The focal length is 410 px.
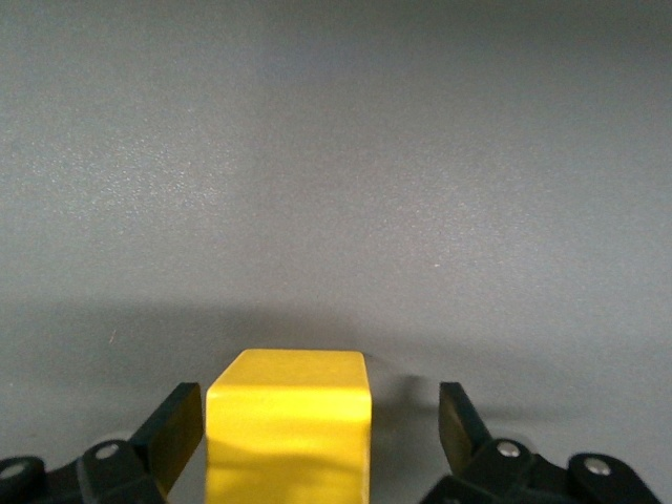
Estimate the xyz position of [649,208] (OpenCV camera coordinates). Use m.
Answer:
(0.133, -0.019, 0.172)

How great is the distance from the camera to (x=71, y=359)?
0.561 ft

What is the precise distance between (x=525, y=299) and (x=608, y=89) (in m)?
0.098

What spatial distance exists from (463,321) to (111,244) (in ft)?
0.502

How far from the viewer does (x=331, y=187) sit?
172mm

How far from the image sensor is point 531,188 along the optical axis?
0.566ft

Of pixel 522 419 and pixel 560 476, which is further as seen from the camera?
pixel 522 419

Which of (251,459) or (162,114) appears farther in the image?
(162,114)

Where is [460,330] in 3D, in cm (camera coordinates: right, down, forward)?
(5.1, 3.2, 17.1)

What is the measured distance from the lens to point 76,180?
17.3 cm

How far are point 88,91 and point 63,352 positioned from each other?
112 mm

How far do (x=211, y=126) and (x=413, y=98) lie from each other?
0.087m

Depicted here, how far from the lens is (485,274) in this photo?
0.172 metres

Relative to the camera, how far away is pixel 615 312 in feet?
0.562

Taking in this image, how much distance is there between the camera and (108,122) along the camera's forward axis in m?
0.173

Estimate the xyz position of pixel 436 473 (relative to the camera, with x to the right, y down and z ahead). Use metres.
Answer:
(0.041, 0.092, 0.170)

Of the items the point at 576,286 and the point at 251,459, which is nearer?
the point at 251,459

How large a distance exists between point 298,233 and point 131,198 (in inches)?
2.88

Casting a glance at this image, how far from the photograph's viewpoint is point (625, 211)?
172 mm

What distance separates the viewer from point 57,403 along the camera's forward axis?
0.560ft

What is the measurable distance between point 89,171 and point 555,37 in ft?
0.686
